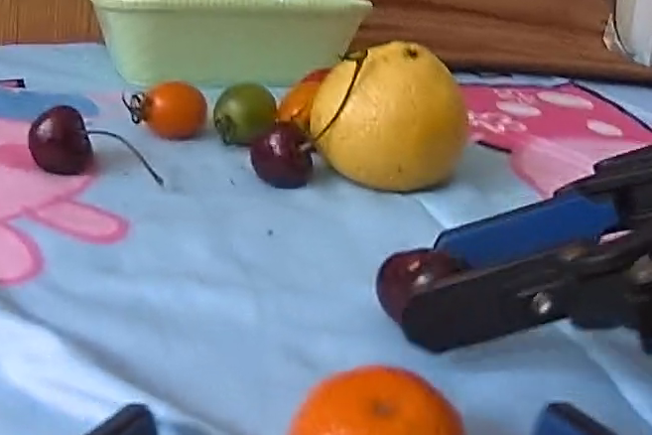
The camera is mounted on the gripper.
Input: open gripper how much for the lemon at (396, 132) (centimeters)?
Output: 6.3 centimeters
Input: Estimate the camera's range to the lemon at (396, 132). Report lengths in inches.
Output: 11.5 inches
